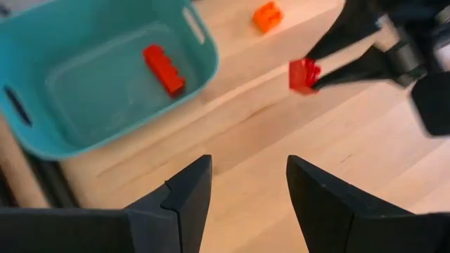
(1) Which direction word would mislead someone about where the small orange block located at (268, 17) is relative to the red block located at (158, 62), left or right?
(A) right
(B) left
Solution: B
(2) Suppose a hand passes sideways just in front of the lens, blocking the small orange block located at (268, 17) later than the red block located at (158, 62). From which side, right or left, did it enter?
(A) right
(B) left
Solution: B
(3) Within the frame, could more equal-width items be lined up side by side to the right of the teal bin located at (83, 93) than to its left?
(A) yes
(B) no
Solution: A
